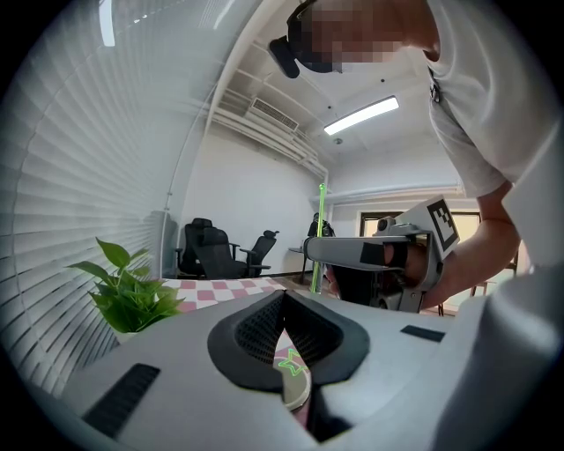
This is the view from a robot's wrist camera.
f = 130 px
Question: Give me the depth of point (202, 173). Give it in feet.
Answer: Around 6.1 feet.

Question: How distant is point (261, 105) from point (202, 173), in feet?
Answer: Around 4.6 feet.

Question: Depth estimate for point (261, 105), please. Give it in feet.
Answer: Around 5.2 feet.

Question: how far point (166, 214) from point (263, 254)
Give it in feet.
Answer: Around 4.7 feet.

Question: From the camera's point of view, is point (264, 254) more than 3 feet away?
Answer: Yep.

